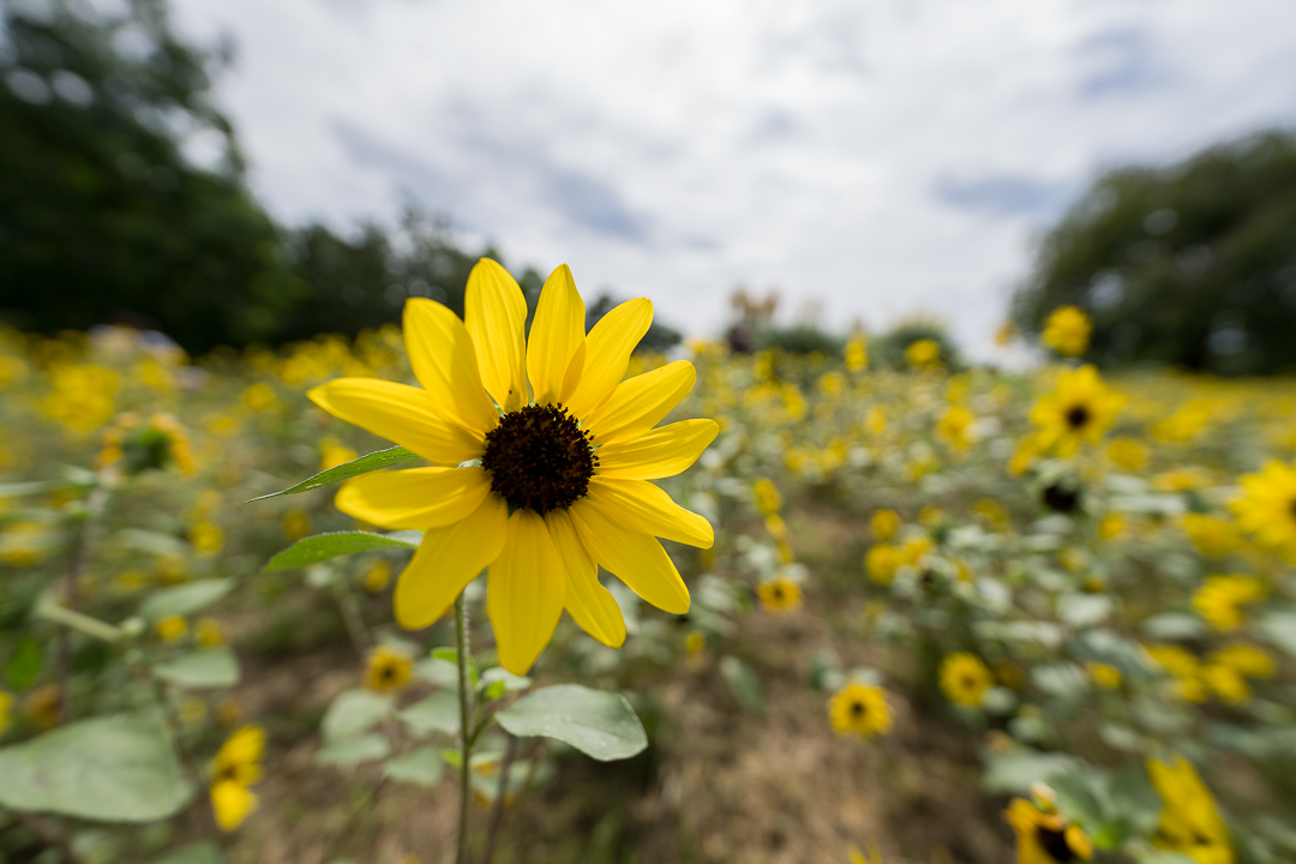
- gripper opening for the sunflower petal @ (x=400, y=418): 1.1 cm.
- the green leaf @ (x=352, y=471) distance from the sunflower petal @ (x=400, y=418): 1.4 cm.
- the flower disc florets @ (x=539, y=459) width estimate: 2.6 cm.
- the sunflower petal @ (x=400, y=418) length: 3.6 cm.
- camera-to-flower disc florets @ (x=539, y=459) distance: 12.4 cm.
